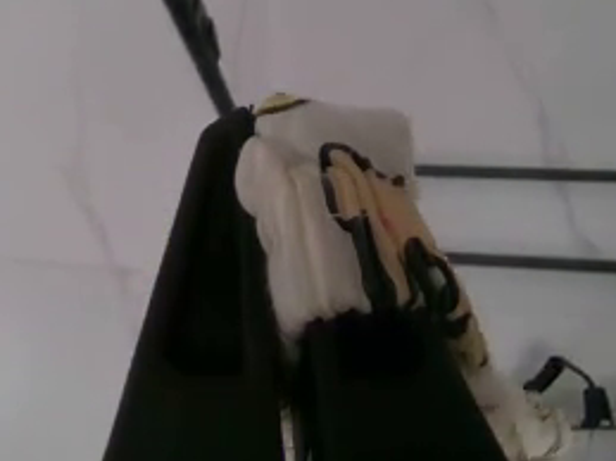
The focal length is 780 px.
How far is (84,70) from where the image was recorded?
140.7 cm

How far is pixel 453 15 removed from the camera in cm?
137.0

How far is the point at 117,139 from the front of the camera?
135.3cm

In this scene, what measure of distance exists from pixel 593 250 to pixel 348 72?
0.48 m

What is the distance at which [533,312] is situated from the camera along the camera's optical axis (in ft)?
3.92

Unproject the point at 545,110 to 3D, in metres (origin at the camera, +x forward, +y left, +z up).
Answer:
(1.296, -0.375, 0.195)

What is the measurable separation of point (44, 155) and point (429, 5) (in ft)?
2.43

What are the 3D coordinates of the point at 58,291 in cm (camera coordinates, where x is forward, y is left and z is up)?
(126.9, 41.9, -10.3)

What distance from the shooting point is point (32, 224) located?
1312 millimetres

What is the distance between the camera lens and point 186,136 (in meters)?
1.32

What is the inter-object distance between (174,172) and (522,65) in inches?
23.84

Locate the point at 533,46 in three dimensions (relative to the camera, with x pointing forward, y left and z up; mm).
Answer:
(1335, -372, 310)

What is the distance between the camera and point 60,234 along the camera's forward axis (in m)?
1.30

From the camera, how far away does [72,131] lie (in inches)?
53.74

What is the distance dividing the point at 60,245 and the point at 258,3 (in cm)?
57.4

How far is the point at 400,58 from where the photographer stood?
135.2 centimetres
